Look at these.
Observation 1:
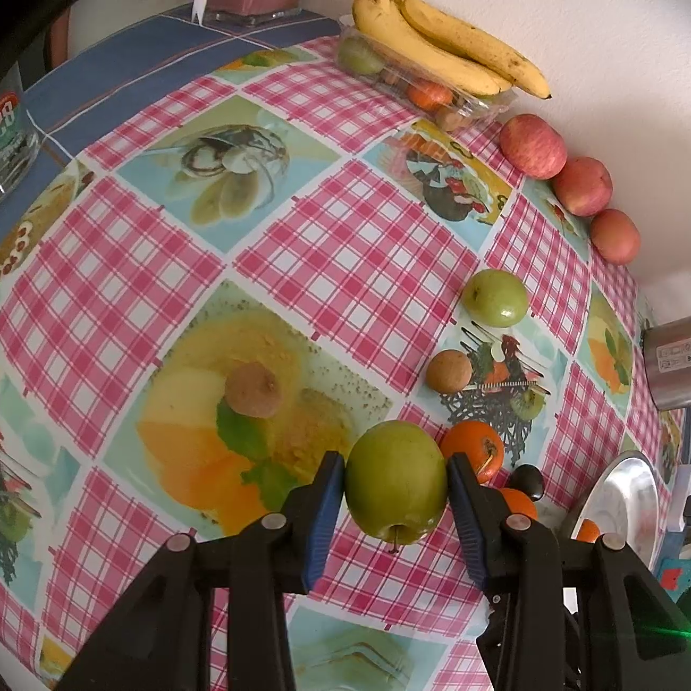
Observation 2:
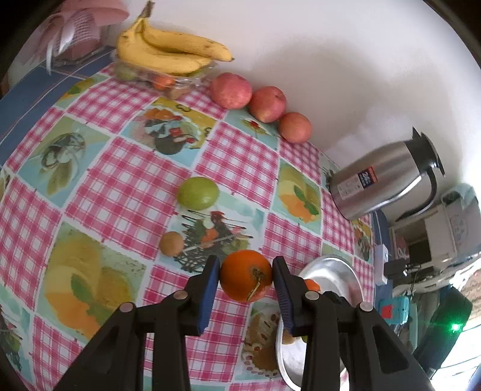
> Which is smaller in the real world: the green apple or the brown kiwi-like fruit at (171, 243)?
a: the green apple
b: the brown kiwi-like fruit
b
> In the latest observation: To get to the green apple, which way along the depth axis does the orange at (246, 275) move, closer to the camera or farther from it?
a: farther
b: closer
a
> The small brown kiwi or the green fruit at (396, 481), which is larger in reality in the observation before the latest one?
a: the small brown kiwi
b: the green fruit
b
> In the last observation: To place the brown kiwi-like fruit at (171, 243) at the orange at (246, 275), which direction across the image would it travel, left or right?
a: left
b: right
b
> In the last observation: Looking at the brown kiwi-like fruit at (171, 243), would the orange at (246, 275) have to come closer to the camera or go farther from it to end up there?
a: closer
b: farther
b
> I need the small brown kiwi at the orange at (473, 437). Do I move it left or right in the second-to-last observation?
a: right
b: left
a
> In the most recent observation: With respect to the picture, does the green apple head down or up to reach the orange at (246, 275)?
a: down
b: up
a
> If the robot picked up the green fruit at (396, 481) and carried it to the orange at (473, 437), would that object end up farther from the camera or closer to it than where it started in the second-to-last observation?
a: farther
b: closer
a
